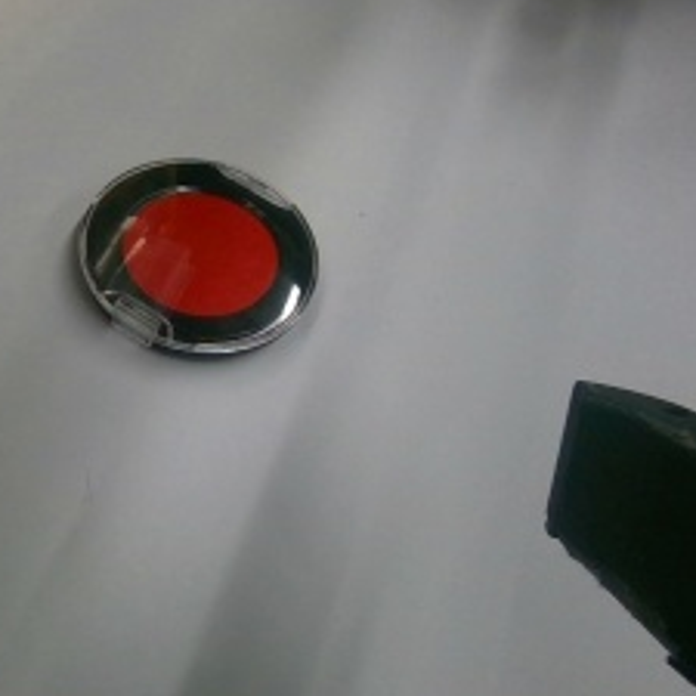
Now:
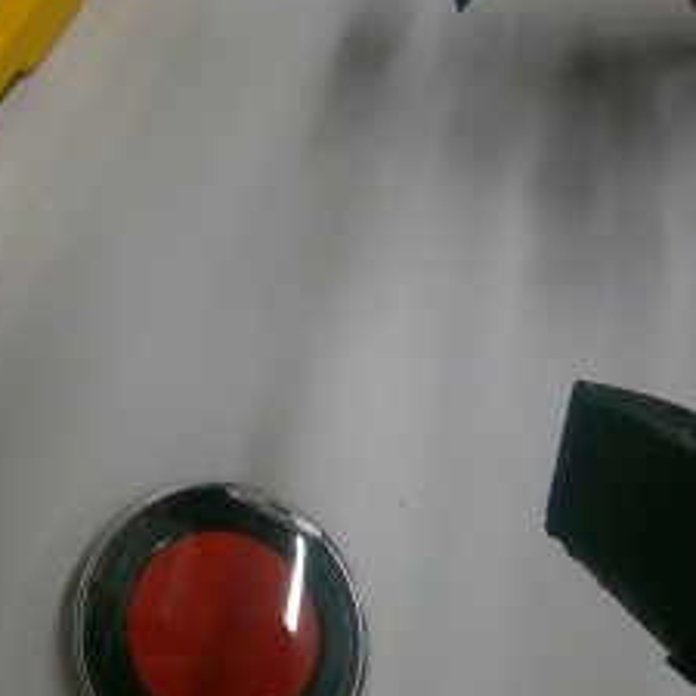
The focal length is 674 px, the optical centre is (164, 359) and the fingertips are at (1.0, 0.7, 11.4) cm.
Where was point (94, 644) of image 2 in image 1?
[92, 259]
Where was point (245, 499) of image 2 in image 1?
[231, 177]
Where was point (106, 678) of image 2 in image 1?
[103, 275]
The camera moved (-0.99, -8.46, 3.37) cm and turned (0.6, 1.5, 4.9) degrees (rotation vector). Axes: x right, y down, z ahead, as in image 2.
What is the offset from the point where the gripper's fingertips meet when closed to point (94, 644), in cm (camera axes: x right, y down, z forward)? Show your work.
Match in image 1: (92, 259)
Lens distortion: small
Without the rotation = (92, 259) rotated by (-0.6, -1.5, -4.9) degrees = (66, 273)
Shift in y = 273 - 644 = -371 px
Pixels from centre = 273 - 359 = -86 px
Depth = (focal length · move down - pixels from centre · move ahead) / shift = (674 · (-8.46) - (-86) · 3.37) / (-371) = (-5702.04 - (-289.82)) / (-371) = -5412.22 / (-371) = 14.6 cm
Right of the camera = (x - centre x) · depth / focal length = (94 - 164) · 14.6 / 674 = -1.5 cm
Down from the camera = (y - centre y) · depth / focal length = (644 - 359) · 14.6 / 674 = 6.2 cm
From the fingertips = (right, down, depth) - fingertips = (-1.5, 6.2, 14.6) - (1.0, 0.7, 11.4) = (-2.5, 5.5, 3.2) cm
Would closing now pinch that exact spot? no
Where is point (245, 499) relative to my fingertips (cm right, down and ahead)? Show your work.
Match in image 1: (231, 177)
Lens distortion: small
Without the rotation = (231, 177) rotated by (-0.6, -1.5, -4.9) degrees = (198, 181)
Shift in y = 181 - 499 = -318 px
Pixels from centre = 181 - 359 = -178 px
Depth = (focal length · move down - pixels from centre · move ahead) / shift = (674 · (-8.46) - (-178) · 3.37) / (-318) = (-5702.04 - (-599.86)) / (-318) = -5102.18 / (-318) = 16.0 cm
Right of the camera = (x - centre x) · depth / focal length = (245 - 164) · 16.0 / 674 = 1.9 cm
Down from the camera = (y - centre y) · depth / focal length = (499 - 359) · 16.0 / 674 = 3.3 cm
From the fingertips = (right, down, depth) - fingertips = (1.9, 3.3, 16.0) - (1.0, 0.7, 11.4) = (0.9, 2.6, 4.6) cm
Would closing now pinch that exact spot? no
